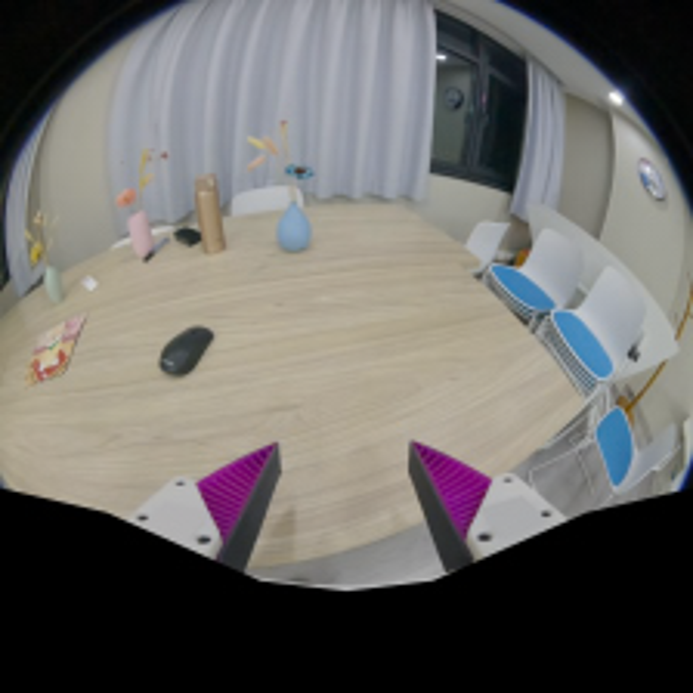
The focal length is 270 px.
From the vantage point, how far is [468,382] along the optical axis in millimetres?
396

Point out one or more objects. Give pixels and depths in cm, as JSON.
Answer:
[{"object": "blue vase", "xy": [295, 224], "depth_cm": 58.2}, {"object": "dark computer mouse", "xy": [190, 348], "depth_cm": 35.9}, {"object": "light wooden table", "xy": [341, 357], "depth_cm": 40.9}]

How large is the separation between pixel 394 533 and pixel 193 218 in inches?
58.28

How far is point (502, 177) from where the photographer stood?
156.7 cm

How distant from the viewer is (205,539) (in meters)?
0.062

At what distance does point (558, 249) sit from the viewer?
3.871 feet

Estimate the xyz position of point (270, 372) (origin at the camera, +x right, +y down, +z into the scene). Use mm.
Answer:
(-109, 39, 375)

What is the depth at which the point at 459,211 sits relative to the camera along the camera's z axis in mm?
1692

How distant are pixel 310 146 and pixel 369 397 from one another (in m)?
1.274

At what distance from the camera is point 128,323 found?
0.414 m

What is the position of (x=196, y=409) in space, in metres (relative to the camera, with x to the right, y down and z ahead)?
(-0.201, 0.086, 0.315)

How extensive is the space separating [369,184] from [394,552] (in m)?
1.806

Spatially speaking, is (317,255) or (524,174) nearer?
(317,255)

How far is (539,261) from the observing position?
1.324 m

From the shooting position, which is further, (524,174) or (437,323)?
(524,174)

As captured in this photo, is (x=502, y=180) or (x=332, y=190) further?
(x=502, y=180)

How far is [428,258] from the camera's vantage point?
0.693 meters

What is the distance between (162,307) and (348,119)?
4.076ft
